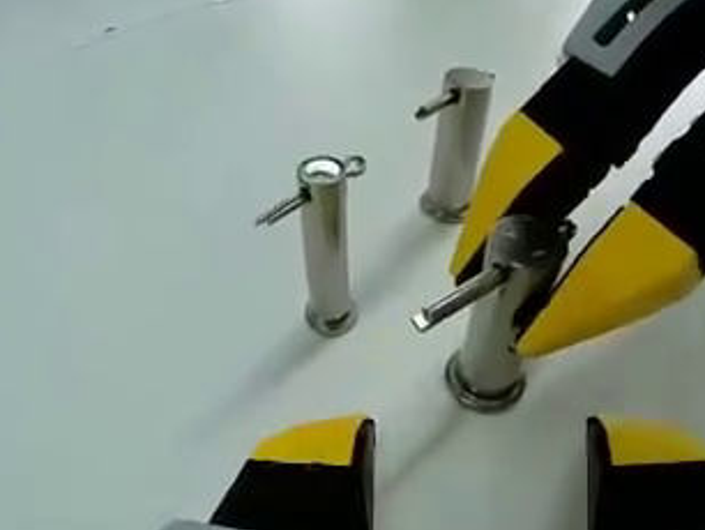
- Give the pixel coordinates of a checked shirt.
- not in frame
- Where in the image do you see a cotter pin, and how far from the camera (in centimeters)?
- (445, 305), 10.7 centimeters
